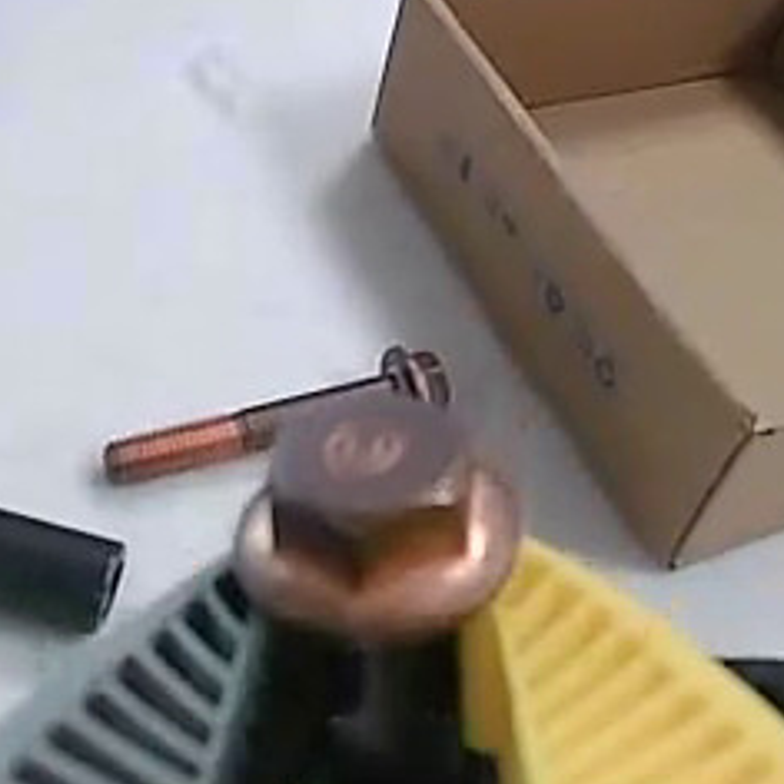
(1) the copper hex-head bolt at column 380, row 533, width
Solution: about 1.8 centimetres
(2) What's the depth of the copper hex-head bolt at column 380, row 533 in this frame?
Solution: about 10.3 centimetres
